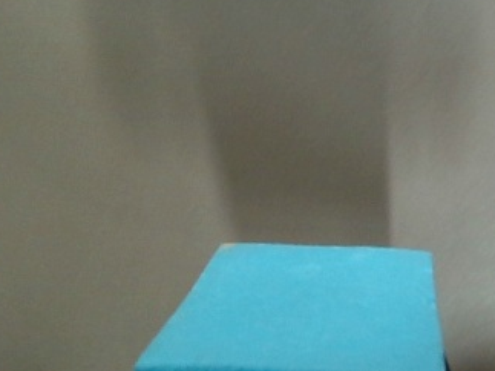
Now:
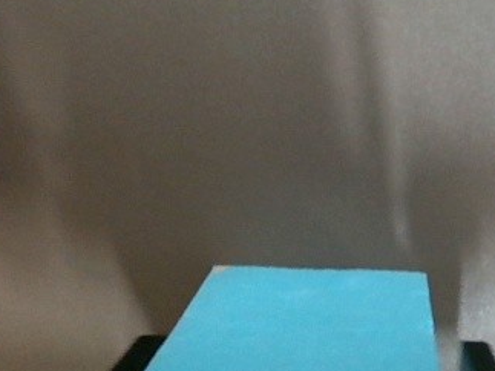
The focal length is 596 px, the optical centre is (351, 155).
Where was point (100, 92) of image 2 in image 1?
out of view
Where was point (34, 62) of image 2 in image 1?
out of view
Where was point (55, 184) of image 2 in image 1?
out of view
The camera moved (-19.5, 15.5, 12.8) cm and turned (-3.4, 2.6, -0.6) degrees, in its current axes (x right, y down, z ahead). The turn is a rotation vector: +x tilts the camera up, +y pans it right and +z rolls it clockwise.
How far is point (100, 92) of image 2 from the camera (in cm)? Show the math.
In image 1: out of view, so can't triangulate
Depth ~ 15.3 cm
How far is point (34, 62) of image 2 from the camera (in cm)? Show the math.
In image 1: out of view, so can't triangulate
Depth ~ 15.2 cm
